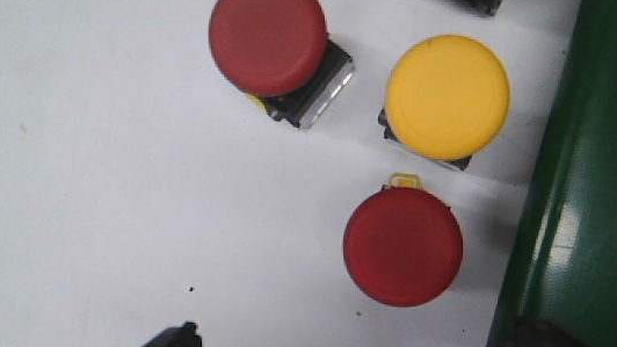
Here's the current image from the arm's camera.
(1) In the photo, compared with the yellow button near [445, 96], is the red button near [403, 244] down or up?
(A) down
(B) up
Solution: (A)
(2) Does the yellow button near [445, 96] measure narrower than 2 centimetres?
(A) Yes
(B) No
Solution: (B)
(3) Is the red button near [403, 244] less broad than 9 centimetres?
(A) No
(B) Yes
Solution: (B)
